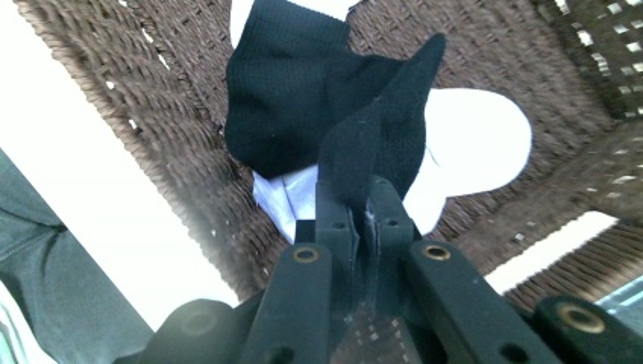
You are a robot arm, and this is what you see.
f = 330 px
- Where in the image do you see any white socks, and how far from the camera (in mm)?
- column 472, row 144, 240 mm
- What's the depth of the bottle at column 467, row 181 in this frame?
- I don't see the bottle anywhere in the frame.
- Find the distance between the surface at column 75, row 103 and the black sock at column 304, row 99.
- 207 mm
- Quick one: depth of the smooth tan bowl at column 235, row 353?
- No smooth tan bowl in view, so I can't say.
